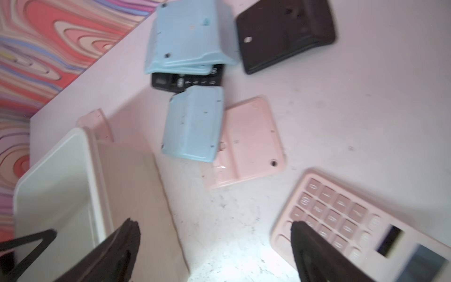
The black calculator near (171, 82) left of the gripper? Return a boolean. Answer: true
Report the distance the black calculator near (171, 82) lies ahead of the fingertips along the gripper's heading. Answer: approx. 29 cm
In the camera's picture, would you move the gripper up or down to point at the black calculator near (171, 82)? Answer: up
